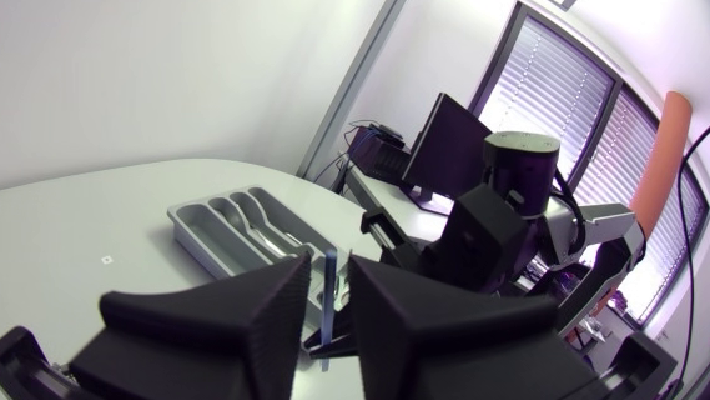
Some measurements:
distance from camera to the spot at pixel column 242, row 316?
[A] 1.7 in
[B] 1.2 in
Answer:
[A]
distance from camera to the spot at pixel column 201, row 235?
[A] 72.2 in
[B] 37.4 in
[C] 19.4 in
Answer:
[C]
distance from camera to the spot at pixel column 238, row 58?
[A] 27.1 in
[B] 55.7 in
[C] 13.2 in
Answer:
[A]
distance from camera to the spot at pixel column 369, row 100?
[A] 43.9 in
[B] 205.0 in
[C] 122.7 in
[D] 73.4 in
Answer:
[D]
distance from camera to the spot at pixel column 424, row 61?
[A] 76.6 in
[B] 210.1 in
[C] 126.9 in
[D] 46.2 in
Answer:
[A]
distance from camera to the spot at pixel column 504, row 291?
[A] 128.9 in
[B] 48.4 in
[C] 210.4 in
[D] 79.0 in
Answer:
[B]
